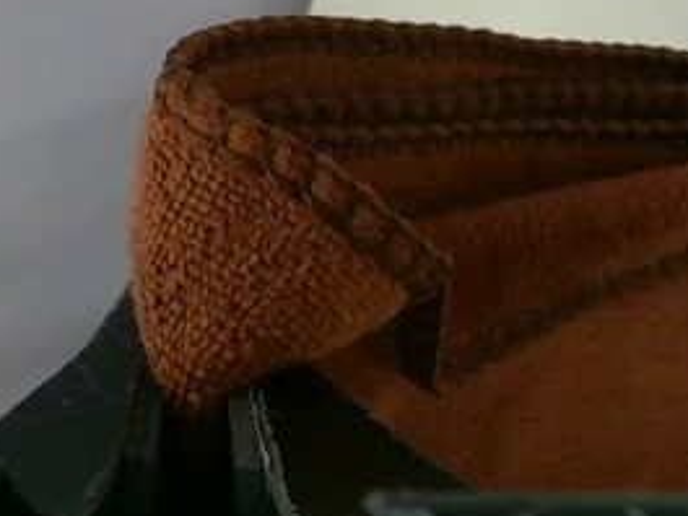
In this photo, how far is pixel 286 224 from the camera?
10.0 cm

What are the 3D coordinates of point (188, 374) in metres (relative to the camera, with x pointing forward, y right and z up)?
(0.100, -0.015, -0.011)

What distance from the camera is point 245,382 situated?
9.7cm

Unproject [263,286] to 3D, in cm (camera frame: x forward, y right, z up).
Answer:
(10.0, -0.8, -0.3)

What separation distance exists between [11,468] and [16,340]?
701 millimetres

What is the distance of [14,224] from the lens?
659 millimetres

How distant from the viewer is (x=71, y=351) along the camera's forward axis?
78.4 cm

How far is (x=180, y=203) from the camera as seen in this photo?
0.329 feet

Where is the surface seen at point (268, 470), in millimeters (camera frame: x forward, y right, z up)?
(75, -6, -15)

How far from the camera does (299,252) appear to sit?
10.1 cm

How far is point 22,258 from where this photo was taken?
68.5 centimetres

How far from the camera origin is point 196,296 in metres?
0.10

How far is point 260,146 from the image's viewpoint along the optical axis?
0.10 meters
